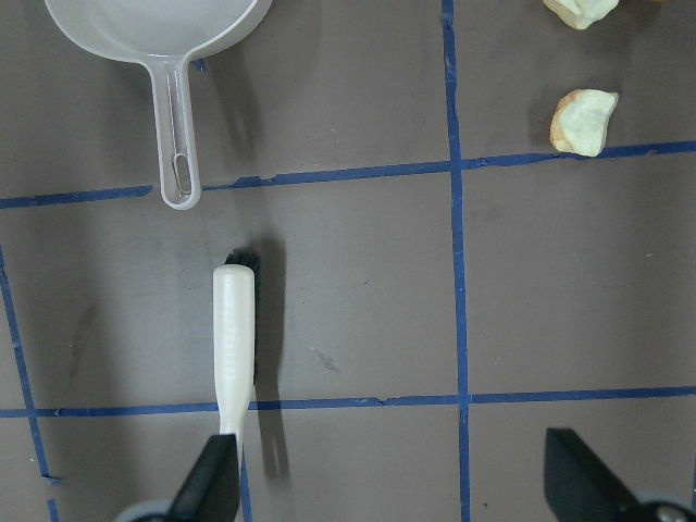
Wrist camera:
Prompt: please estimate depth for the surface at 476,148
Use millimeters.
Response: 474 mm

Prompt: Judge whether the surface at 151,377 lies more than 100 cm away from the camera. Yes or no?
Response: no

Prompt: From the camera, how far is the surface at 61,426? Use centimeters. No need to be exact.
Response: 57 cm

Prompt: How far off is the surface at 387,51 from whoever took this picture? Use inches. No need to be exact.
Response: 18 in

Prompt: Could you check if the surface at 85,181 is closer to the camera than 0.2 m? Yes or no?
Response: no

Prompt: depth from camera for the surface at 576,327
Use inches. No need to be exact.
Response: 20 in

